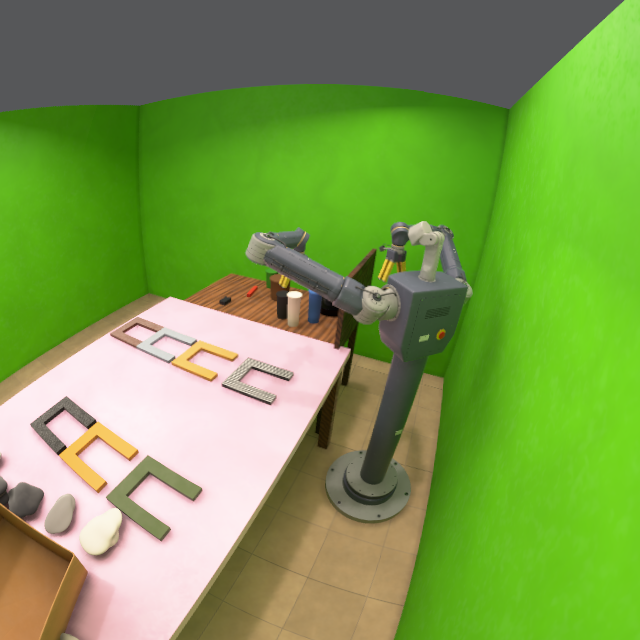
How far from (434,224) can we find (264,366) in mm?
1714

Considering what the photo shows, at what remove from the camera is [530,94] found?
3.956 ft

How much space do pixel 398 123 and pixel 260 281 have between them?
1680 millimetres

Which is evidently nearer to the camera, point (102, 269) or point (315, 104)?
point (315, 104)

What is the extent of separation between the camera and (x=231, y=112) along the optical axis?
251.2 centimetres

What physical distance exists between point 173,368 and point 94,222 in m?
2.486

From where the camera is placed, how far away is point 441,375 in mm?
2909

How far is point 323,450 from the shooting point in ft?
6.879

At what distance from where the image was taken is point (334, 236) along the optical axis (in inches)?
107.07

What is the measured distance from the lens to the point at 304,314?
220.6cm

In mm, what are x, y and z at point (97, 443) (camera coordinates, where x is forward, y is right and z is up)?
(1029, -888, -493)

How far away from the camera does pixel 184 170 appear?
2.948 m

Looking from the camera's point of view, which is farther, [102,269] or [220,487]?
[102,269]

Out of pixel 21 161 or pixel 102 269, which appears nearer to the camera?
pixel 21 161

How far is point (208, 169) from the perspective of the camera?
2.851m

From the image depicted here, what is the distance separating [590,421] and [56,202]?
12.552 ft

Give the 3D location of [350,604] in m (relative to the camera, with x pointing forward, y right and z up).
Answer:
(1.178, 0.151, -1.404)

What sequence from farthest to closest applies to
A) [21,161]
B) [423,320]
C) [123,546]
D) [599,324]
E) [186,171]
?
1. [186,171]
2. [21,161]
3. [423,320]
4. [123,546]
5. [599,324]

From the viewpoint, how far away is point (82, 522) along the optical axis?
729 millimetres

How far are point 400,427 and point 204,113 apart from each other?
3.141 meters

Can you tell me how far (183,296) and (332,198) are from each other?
219.4 cm

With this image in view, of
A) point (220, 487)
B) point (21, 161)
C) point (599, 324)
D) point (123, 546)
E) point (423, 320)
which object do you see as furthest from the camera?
point (21, 161)

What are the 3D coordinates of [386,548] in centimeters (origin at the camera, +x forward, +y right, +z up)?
(147.5, 36.8, -126.3)
